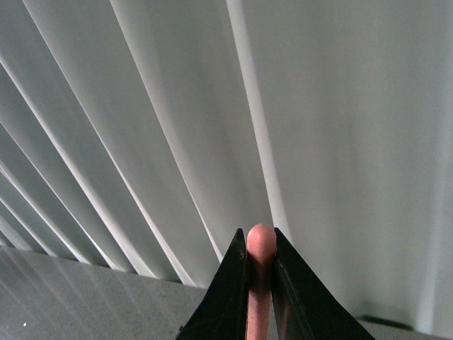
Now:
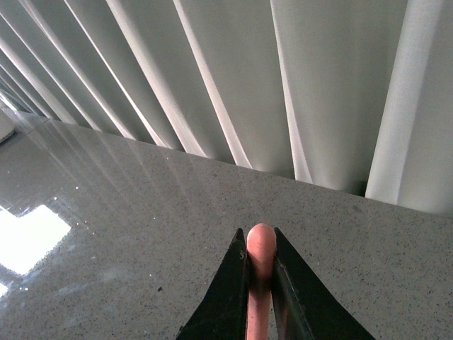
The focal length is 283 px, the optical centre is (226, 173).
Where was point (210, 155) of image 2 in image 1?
[160, 276]
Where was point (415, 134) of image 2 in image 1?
hidden
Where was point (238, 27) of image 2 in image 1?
[168, 185]
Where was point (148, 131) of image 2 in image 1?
[102, 255]
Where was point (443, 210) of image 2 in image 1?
hidden
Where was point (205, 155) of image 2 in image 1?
[155, 276]
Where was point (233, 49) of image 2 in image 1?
[166, 199]
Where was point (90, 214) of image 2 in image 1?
out of view
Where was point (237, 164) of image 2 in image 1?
[184, 283]
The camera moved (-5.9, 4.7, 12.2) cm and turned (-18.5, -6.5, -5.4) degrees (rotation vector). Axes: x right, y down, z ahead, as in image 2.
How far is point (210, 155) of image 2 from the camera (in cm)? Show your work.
Same point in image 1: (160, 276)
Lens distortion: small
Without the rotation = (160, 276) rotated by (18.5, 6.5, 5.4) degrees = (192, 175)
Disparity in y = 175 - 155 = 20 px
Pixels from centre = 175 - 173 = 2 px
Depth = (focal length * move down - pixels from centre * move ahead) / disparity = (283 * 4.7 - 2 * 12.2) / 20 = (1330.1 - 24.4) / 20 = 1305.7 / 20 = 65.3 cm
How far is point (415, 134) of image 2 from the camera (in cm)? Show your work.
Same point in image 1: hidden, so can't triangulate
Depth by eye: about 31.4 cm
